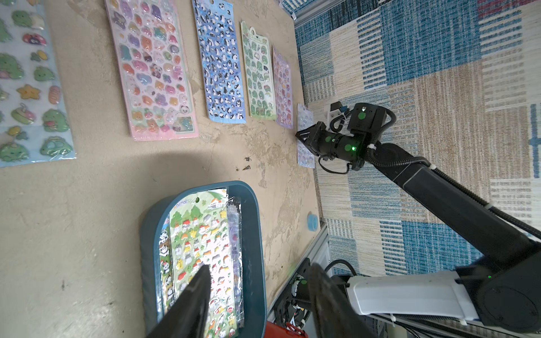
What's the distance from the claw tips to the teal storage box at column 252, row 234? A rough figure will do. I estimate 22 cm.
